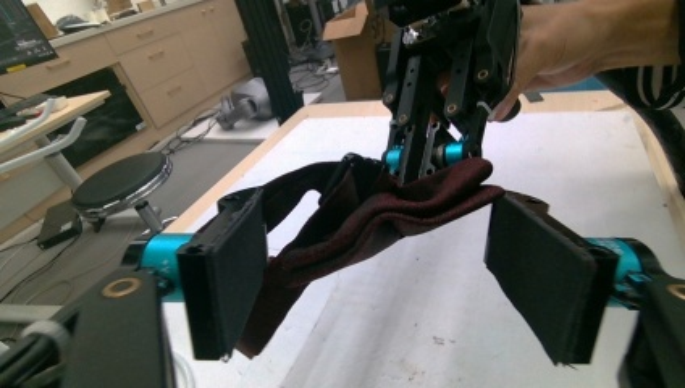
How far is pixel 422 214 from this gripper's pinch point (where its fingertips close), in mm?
16

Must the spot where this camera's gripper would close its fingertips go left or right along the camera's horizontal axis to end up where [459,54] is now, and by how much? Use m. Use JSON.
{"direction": "right", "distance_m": 0.055}

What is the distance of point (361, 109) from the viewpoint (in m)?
0.70

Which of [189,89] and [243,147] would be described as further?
[189,89]

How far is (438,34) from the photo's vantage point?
20.0 cm

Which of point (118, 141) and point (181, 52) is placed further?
point (181, 52)

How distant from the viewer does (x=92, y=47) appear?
2.20 meters

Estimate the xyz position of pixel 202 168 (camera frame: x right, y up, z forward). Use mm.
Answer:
(-855, 153, 2138)

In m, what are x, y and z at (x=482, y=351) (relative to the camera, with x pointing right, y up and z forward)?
(0.099, -0.112, 0.249)

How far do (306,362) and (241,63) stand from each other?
341.1 cm

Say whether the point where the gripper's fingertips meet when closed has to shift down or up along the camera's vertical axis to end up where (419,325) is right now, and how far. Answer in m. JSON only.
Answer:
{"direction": "down", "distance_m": 0.096}

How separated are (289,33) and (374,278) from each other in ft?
12.04

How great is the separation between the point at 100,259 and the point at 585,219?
1.88 meters

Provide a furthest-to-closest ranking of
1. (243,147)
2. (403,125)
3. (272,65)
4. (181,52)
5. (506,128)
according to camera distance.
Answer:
(181,52), (243,147), (272,65), (506,128), (403,125)

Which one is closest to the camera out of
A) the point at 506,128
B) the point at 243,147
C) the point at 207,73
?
the point at 506,128

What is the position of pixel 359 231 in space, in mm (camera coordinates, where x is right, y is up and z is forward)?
(6, -13, 119)

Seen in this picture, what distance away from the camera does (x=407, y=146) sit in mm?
198

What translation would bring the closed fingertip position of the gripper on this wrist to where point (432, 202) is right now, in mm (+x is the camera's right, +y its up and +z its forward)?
(20, 5, 1)

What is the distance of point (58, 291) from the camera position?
1.48 metres

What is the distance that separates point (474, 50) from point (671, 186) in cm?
29.2

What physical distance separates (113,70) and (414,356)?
2782 mm

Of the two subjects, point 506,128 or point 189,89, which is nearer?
point 506,128

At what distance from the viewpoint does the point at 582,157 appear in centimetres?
39.6

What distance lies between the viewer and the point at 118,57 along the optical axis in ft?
7.68

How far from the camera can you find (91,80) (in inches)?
87.48

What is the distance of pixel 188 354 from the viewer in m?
0.30

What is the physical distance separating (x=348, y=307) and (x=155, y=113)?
279.5cm
